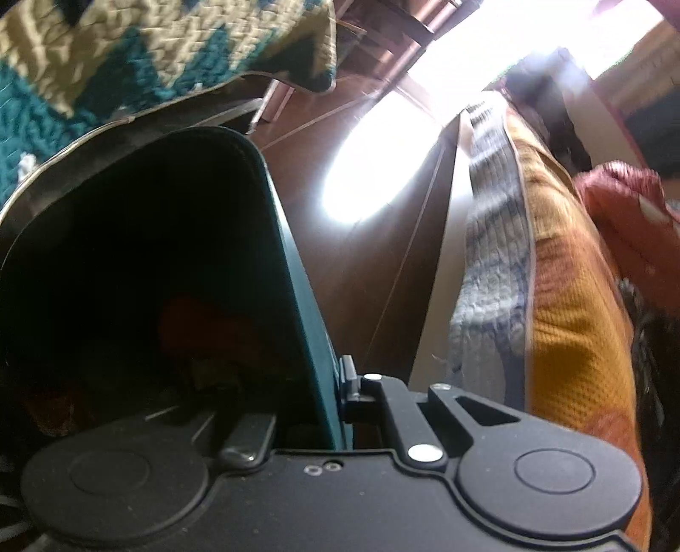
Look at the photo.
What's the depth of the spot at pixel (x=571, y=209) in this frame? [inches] 12.3 inches.
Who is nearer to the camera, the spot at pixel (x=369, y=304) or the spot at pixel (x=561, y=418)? The spot at pixel (x=561, y=418).
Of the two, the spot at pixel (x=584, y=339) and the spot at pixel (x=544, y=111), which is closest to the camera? The spot at pixel (x=584, y=339).
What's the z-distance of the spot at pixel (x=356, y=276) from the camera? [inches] 24.4 inches.
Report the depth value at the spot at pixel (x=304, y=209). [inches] 25.0 inches.
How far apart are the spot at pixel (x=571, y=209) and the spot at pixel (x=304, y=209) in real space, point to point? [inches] 19.4 inches.
